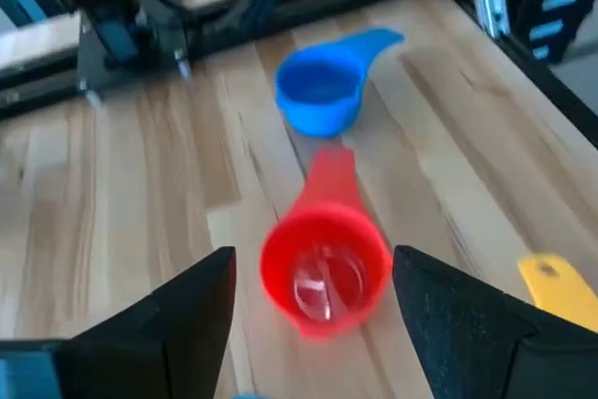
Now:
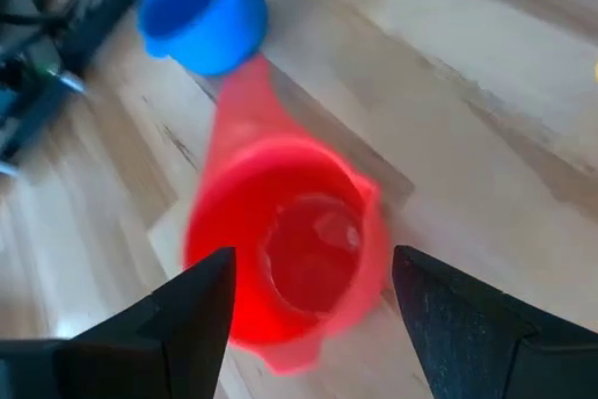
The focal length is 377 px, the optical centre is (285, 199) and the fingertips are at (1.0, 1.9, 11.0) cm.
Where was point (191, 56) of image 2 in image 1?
[299, 118]
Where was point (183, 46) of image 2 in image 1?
[301, 111]
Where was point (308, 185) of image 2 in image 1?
[349, 243]
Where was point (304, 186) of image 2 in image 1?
[346, 242]
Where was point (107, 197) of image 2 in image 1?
[180, 168]
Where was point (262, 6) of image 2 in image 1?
[356, 112]
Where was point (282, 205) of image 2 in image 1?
[328, 247]
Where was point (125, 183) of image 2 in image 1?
[200, 166]
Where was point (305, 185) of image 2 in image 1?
[347, 242]
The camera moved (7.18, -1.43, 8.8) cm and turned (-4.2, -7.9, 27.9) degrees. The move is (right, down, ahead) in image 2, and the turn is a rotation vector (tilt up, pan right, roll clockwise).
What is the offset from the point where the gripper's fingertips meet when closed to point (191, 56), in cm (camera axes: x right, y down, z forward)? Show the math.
Same point in image 1: (299, 118)
Lens distortion: small
With the camera's turn undone = (299, 118) rotated by (4.2, 7.9, -27.9) degrees = (303, 79)
Parallax in x = 303 − 191 = 112 px
Pixels from centre = 303 − 285 = 18 px
Depth = (focal length × move right − pixels from centre × move ahead) ÷ parallax = (377 × 7.18 − 18 × 8.8) ÷ 112 = (2706.86 − 158.4) ÷ 112 = 2548.46 ÷ 112 = 22.8 cm
Right of the camera = (x − centre x) × depth ÷ focal length = (191 − 285) × 22.8 ÷ 377 = -5.7 cm
Down from the camera = (y − centre y) × depth ÷ focal length = (56 − 199) × 22.8 ÷ 377 = -8.6 cm
From the fingertips = (right, down, depth) − fingertips = (-5.7, -8.6, 22.8) − (1.0, 1.9, 11.0) = (-6.7, -10.5, 11.8) cm
Would the fingertips close on that exact spot? no
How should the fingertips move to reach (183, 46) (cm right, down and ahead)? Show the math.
Same point in image 1: (301, 111)
Lens distortion: small
With the camera's turn undone = (301, 111) rotated by (4.2, 7.9, -27.9) degrees = (301, 72)
Parallax in x = 301 − 183 = 118 px
Pixels from centre = 301 − 285 = 16 px
Depth = (focal length × move right − pixels from centre × move ahead) ÷ parallax = (377 × 7.18 − 16 × 8.8) ÷ 118 = (2706.86 − 140.8) ÷ 118 = 2566.06 ÷ 118 = 21.7 cm
Right of the camera = (x − centre x) × depth ÷ focal length = (183 − 285) × 21.7 ÷ 377 = -5.9 cm
Down from the camera = (y − centre y) × depth ÷ focal length = (46 − 199) × 21.7 ÷ 377 = -8.8 cm
From the fingertips = (right, down, depth) − fingertips = (-5.9, -8.8, 21.7) − (1.0, 1.9, 11.0) = (-6.9, -10.7, 10.7) cm
Would the fingertips close on that exact spot? no
